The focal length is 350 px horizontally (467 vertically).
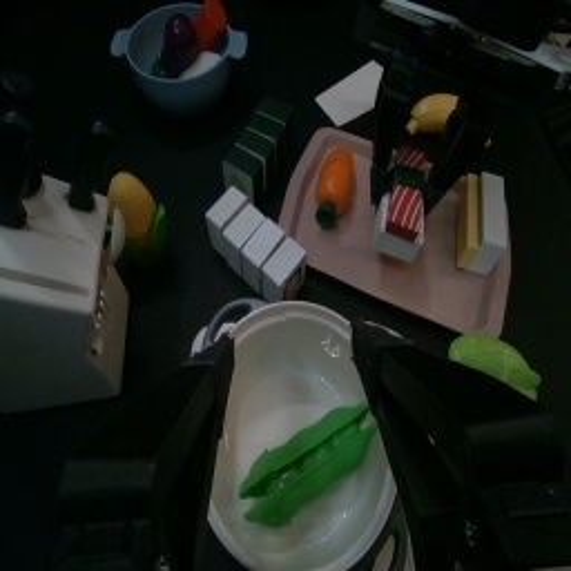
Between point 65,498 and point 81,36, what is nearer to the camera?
point 65,498

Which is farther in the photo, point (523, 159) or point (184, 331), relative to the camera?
point (523, 159)

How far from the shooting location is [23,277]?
198 millimetres

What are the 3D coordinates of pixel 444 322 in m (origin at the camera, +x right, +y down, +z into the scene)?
(0.146, 0.024, 0.320)

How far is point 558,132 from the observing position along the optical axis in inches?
17.26

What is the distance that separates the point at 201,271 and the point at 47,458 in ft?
0.56

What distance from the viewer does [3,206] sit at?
19.2 cm

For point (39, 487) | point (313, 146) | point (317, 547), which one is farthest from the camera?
point (313, 146)

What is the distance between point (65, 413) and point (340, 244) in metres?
0.27

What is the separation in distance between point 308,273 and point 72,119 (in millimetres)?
335

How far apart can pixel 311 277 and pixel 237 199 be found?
0.09 metres

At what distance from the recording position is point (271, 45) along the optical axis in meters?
0.50

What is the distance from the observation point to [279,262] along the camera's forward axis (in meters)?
0.30

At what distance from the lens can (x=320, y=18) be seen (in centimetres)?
52.7

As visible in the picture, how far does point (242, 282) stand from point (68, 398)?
0.537 feet

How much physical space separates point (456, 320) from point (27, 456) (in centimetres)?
37.5

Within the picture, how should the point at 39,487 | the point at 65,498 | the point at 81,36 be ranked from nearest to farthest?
the point at 65,498 → the point at 39,487 → the point at 81,36

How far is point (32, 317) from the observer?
20.8 centimetres

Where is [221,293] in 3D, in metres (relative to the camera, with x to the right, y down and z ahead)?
(-0.062, 0.004, 0.337)

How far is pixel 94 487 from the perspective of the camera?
0.227 ft

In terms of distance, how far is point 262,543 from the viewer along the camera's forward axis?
22.5 centimetres

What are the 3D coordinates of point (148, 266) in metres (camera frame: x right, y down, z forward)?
(-0.133, -0.016, 0.337)

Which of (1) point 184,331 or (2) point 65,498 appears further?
(1) point 184,331
